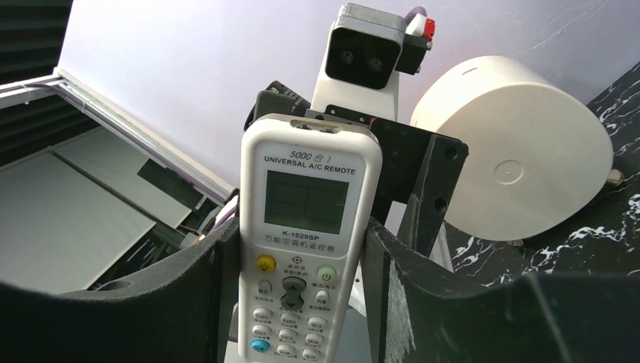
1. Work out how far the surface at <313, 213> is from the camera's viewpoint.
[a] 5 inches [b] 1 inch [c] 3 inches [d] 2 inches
a
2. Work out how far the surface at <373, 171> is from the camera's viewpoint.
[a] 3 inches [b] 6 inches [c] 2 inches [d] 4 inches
d
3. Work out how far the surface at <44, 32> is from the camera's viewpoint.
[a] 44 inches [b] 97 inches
b
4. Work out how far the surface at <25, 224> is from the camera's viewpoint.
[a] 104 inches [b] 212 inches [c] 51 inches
a
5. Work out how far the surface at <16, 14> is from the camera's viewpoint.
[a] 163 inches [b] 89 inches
b
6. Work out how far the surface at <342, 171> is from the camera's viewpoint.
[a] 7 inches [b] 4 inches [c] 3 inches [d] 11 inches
b
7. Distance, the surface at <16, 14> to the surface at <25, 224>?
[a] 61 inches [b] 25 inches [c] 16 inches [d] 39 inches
a
